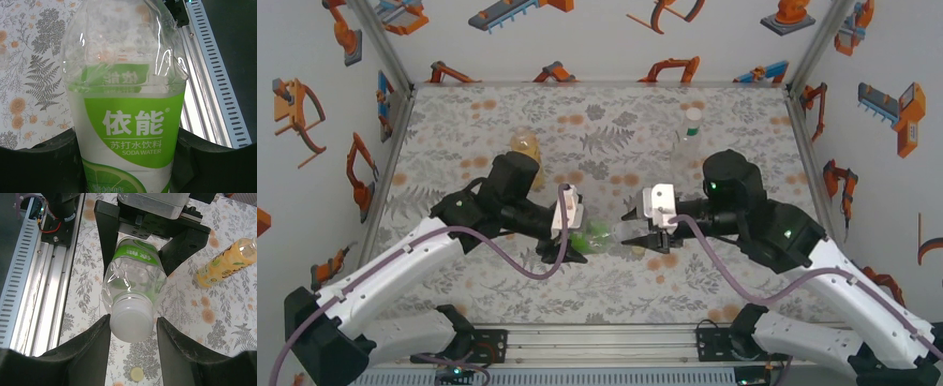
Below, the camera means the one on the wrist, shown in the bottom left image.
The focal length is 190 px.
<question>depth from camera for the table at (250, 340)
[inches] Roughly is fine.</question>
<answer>21 inches</answer>
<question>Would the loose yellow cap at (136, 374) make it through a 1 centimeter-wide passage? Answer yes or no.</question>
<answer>no</answer>
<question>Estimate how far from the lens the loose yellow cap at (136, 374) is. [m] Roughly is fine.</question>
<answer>0.42 meters</answer>
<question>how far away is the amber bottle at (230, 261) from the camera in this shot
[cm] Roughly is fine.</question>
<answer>42 centimeters</answer>
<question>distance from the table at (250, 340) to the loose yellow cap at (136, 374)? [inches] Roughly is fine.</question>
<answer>14 inches</answer>
